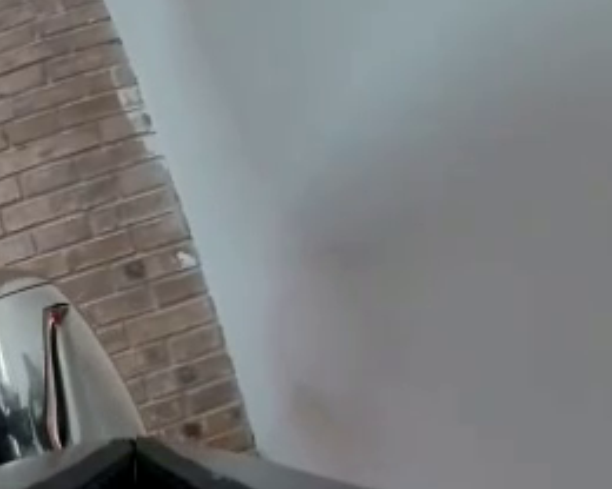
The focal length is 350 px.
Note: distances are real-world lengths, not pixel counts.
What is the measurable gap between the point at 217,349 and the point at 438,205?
571mm

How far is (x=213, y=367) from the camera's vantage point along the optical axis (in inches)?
26.83

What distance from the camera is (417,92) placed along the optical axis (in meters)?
0.213

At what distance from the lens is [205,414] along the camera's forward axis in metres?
0.666

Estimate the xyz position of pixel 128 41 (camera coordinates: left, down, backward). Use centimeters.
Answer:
(32.4, -43.2, -62.2)

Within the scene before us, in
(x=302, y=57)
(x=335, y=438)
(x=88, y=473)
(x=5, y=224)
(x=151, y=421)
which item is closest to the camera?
(x=88, y=473)

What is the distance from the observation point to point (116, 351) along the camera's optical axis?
59.3 cm

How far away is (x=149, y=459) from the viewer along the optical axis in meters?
0.084

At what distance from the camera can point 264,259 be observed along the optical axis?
446 mm

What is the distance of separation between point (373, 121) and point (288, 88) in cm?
9.5

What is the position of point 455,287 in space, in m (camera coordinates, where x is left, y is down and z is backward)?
(-0.094, 0.025, -0.237)

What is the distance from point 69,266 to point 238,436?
19.62 inches

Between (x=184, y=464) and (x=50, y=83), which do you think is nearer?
(x=184, y=464)

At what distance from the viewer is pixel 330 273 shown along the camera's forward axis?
34.5cm

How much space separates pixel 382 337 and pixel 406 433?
9.0 cm

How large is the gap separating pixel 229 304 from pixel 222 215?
17.3 centimetres

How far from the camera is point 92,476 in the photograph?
0.223 feet

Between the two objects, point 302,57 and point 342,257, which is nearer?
point 302,57

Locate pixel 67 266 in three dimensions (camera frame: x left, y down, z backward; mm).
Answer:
(436, 39, -562)

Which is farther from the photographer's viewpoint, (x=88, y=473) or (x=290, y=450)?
(x=290, y=450)

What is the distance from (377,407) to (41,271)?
1.964 ft

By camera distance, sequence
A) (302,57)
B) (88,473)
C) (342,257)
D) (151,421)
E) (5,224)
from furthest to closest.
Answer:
(151,421) > (5,224) > (342,257) > (302,57) > (88,473)

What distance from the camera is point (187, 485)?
0.241 feet
